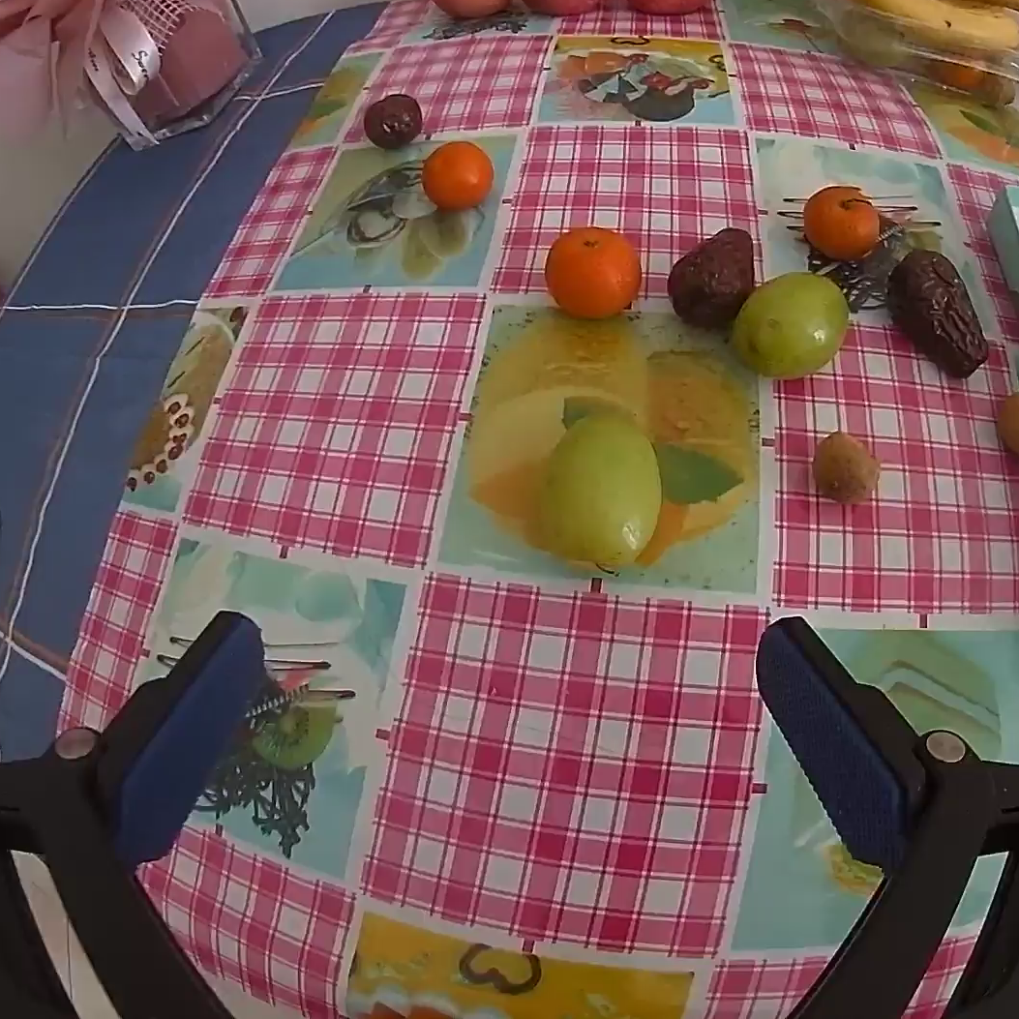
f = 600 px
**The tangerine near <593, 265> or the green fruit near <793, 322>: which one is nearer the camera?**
The green fruit.

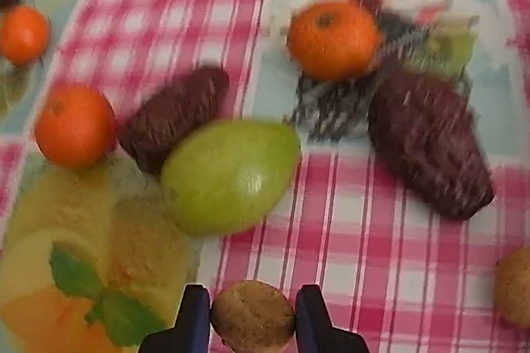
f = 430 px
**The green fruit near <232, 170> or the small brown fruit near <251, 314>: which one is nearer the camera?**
The small brown fruit.

